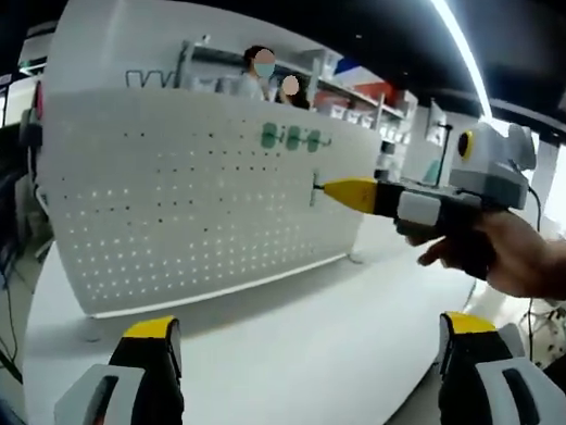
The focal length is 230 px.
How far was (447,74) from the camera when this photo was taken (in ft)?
9.134

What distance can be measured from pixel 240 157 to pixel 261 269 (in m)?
0.244

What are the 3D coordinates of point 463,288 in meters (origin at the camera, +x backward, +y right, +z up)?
(-0.522, 0.547, -0.240)

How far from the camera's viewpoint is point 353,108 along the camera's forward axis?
3433 mm

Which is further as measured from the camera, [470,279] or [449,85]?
[449,85]

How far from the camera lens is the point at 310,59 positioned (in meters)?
2.606

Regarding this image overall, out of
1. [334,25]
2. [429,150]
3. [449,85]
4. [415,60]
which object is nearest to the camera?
[334,25]

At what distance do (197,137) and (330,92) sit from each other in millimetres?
3350

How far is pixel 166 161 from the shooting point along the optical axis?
11.64 inches

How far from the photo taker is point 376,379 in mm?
280

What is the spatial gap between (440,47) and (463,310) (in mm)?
3618

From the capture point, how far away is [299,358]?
326mm

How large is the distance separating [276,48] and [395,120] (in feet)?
9.201

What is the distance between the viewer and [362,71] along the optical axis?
11.520 ft

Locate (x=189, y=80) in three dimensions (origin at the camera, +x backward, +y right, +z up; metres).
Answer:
(-1.740, -0.885, 1.183)

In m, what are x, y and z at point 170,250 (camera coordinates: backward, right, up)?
(-0.347, -0.188, -0.062)

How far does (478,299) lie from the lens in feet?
1.523

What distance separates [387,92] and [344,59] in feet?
4.346

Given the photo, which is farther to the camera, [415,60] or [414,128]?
[414,128]

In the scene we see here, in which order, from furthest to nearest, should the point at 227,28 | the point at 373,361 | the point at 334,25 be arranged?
the point at 334,25
the point at 227,28
the point at 373,361

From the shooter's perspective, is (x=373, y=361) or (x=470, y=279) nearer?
(x=373, y=361)

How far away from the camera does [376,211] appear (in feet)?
0.550

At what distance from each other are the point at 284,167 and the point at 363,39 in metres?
3.432
